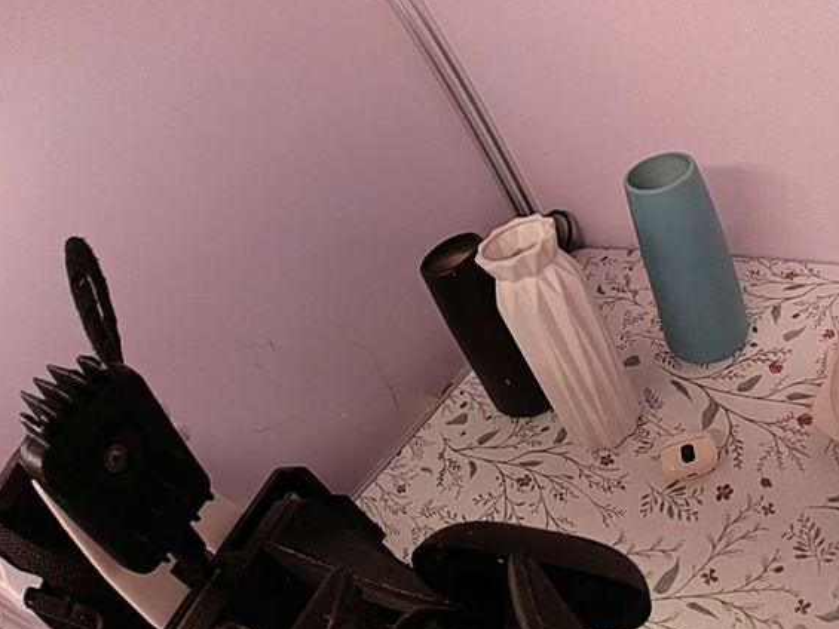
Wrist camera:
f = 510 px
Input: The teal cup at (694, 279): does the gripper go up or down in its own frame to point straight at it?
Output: For pointing at the teal cup at (694, 279), the required vertical shift in the tool frame is down.
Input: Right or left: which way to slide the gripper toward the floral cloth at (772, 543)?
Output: From what I can see, right.
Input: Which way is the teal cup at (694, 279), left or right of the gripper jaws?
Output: It's right for the teal cup at (694, 279).
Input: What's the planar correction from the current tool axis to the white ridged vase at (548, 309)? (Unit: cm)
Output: The gripper should go 9.6 cm to the right and 6.9 cm down.
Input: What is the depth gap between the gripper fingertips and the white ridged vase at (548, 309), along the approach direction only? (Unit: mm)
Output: That'd be 298 mm.
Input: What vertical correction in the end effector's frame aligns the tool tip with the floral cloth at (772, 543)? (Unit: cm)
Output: The up/down move of the end effector in its own frame that lines it up with the floral cloth at (772, 543) is 20.4 cm down.
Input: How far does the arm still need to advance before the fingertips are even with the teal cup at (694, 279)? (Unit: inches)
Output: Still 13.3 in.
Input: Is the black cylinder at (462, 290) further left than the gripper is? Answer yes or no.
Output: No
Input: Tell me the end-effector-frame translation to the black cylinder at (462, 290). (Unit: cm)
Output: The fingertips will meet the black cylinder at (462, 290) after a gripper-frame move of 3.5 cm to the right, 8.8 cm down and 38.9 cm forward.
